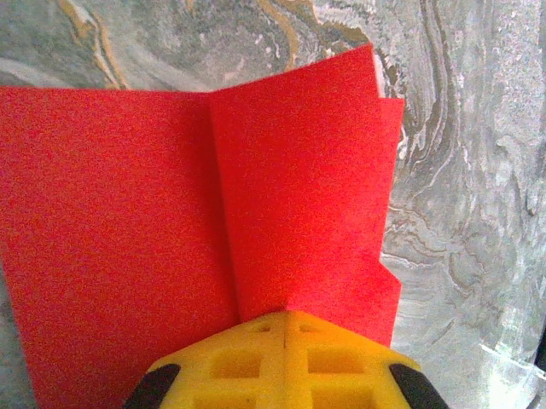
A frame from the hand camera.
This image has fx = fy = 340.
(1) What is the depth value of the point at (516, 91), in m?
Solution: 0.165 metres or so.
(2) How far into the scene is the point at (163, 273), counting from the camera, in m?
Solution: Roughly 0.063 metres from the viewpoint.
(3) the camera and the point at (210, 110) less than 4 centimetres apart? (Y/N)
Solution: N
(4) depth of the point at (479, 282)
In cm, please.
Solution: Depth: 20.0 centimetres.
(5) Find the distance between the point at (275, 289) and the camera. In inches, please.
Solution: 3.2 inches, roughly.
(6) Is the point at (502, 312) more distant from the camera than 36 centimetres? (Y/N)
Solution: N
